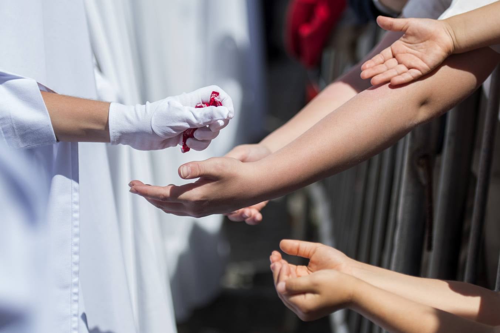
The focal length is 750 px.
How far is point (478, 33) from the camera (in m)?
0.912
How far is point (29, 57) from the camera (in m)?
0.950
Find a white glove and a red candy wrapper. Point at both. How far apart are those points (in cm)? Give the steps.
White glove: pixel (170, 120), depth: about 90.2 cm
Red candy wrapper: pixel (191, 131), depth: about 93.7 cm
Difference in the image plane: about 2.5 cm
Depth difference = 93.7 - 90.2 = 3.5 cm
Total distance = sqrt(difference in the image plane^2 + depth difference^2) = sqrt(2.5^2 + 3.5^2) = 4.3 cm
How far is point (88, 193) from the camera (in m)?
1.051
